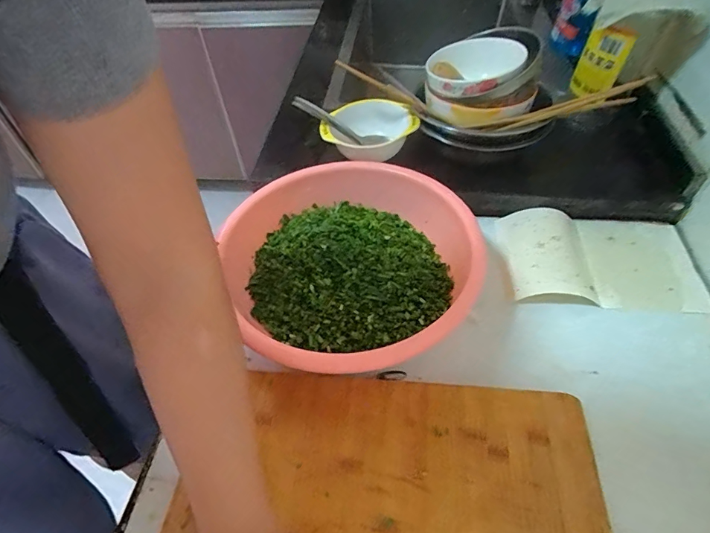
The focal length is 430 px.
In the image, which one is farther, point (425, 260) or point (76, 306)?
point (425, 260)

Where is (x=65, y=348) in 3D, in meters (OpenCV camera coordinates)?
(-0.261, 0.074, 0.388)

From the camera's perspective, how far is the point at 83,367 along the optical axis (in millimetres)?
409

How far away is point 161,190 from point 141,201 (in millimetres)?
13

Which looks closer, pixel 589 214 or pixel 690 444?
pixel 690 444

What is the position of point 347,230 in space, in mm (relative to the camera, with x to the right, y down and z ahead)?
(-8, -42, 505)

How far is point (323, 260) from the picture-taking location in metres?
0.475

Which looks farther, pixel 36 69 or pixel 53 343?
pixel 53 343

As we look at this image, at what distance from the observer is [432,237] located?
1.764ft

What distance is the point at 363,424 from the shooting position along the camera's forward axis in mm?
416

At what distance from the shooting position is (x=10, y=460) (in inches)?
15.80

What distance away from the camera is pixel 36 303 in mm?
361

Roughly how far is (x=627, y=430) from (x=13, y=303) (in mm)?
581

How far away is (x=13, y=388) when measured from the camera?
35.7 centimetres

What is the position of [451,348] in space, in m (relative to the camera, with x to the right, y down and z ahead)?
(0.113, 0.095, 0.503)

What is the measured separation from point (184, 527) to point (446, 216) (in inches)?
15.83

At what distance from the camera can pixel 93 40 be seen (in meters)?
0.198

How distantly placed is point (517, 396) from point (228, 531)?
28.0 cm

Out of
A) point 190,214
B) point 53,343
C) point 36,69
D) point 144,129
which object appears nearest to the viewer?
point 36,69

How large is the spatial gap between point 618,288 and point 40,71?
0.564 meters

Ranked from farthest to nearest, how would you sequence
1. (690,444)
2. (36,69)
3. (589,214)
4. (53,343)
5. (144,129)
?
(589,214) > (690,444) > (53,343) > (144,129) > (36,69)

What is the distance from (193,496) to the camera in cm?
30.7

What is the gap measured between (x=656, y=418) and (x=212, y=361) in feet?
1.449
